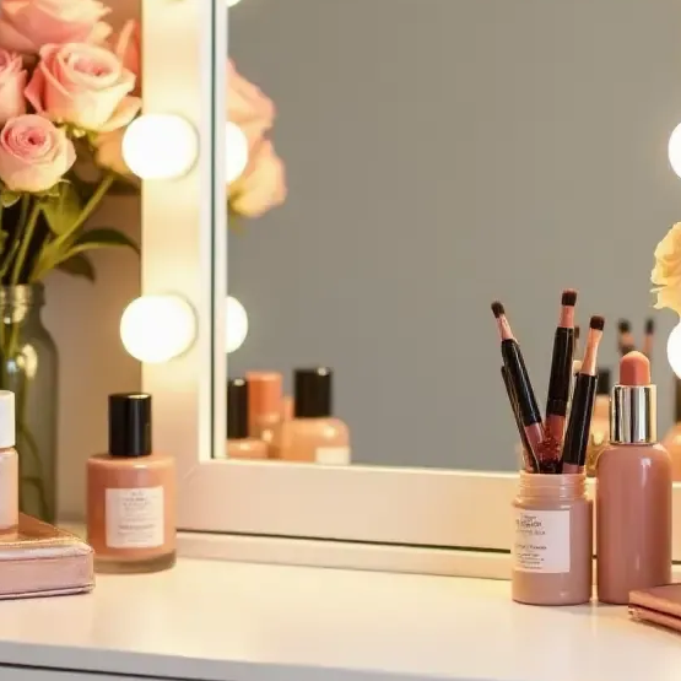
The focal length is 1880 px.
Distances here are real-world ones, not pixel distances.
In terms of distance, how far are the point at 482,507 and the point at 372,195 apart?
0.31m

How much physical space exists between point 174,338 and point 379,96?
30cm

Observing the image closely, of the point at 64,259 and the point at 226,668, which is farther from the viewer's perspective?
the point at 64,259

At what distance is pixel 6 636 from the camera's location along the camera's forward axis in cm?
144

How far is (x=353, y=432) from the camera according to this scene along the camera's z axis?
69.1 inches

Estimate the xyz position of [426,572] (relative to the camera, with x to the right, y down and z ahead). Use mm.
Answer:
(76, 206, 1687)

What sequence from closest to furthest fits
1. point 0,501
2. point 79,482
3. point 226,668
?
point 226,668
point 0,501
point 79,482

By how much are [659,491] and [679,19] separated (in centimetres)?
42

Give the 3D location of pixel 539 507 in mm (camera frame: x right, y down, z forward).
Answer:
(160, 134, 1521)

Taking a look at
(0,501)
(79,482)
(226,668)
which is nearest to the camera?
(226,668)

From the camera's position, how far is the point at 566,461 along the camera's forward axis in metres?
1.53

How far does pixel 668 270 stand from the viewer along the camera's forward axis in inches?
57.4

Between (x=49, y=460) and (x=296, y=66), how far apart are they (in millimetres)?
441

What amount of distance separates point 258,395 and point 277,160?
8.8 inches

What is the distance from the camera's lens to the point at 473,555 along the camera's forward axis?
5.49 ft

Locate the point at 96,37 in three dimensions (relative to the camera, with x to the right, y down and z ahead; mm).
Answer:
(-229, -284, 1757)

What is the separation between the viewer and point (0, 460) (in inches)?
63.4

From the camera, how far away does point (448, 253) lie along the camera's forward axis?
173 cm

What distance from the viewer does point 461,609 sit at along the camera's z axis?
5.04 ft

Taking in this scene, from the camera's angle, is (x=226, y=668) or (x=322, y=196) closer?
(x=226, y=668)

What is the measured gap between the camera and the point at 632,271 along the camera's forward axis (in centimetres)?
167

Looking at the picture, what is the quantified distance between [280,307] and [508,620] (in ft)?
1.41
